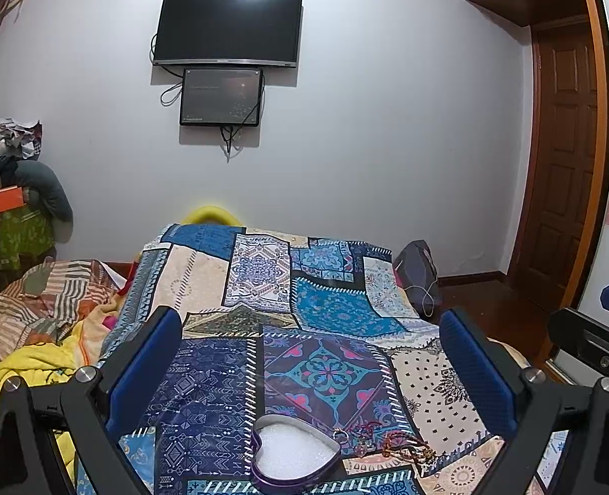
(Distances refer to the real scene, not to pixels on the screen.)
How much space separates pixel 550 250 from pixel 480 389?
218.9 cm

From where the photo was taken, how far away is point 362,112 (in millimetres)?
1528

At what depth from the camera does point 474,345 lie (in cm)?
8.5

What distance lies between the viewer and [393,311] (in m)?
0.814

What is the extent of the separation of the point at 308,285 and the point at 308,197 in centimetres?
89.7

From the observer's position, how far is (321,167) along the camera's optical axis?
5.244ft

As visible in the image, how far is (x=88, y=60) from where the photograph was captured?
1.142m

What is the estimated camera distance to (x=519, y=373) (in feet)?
0.223

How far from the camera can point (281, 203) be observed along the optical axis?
1.631m

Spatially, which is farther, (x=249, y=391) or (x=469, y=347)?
(x=249, y=391)

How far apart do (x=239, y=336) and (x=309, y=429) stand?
8.35 inches

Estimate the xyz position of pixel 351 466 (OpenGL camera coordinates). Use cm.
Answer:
(5.3, -25.7, -29.0)

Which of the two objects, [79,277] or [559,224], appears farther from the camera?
[559,224]

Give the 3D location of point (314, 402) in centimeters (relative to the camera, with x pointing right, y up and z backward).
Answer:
(1.2, -21.3, -38.5)

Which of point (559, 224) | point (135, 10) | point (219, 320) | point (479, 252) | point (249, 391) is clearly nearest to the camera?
point (249, 391)

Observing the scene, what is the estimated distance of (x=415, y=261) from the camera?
1.697m

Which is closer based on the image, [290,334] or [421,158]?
[290,334]

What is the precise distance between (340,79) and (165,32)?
0.958 metres

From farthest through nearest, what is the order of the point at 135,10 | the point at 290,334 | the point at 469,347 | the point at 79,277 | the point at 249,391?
the point at 135,10 → the point at 79,277 → the point at 290,334 → the point at 249,391 → the point at 469,347

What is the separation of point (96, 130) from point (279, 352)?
157.1 centimetres

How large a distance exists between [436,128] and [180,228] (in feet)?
5.044

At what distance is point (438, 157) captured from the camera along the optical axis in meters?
1.696

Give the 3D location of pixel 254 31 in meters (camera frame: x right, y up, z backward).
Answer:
(-0.254, 1.041, -1.219)
